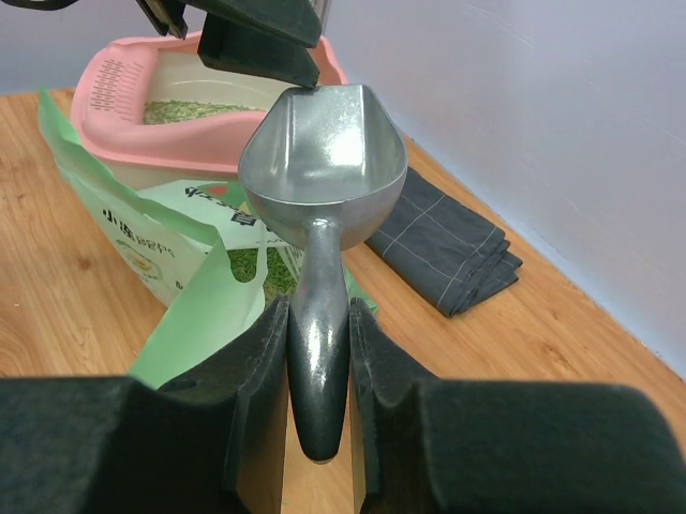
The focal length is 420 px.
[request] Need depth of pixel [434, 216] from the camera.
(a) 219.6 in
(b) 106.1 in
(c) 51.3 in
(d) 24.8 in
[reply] d
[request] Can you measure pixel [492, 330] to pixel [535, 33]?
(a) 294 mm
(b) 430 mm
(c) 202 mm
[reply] b
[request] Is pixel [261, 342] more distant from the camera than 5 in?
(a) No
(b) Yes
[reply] a
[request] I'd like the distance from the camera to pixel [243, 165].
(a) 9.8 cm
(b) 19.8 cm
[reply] b
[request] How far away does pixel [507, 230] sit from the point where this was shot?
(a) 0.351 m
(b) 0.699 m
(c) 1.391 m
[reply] b
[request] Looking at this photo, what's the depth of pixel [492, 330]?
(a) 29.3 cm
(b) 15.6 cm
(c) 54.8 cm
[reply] c
